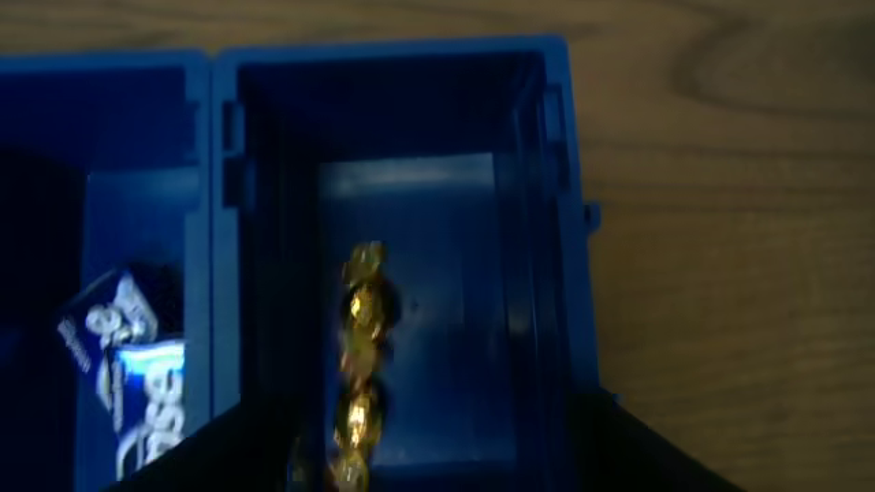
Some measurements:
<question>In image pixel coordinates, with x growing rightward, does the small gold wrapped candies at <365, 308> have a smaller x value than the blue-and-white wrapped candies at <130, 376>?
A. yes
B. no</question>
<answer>B</answer>
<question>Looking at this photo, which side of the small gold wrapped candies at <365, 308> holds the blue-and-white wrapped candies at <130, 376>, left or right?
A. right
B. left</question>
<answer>B</answer>
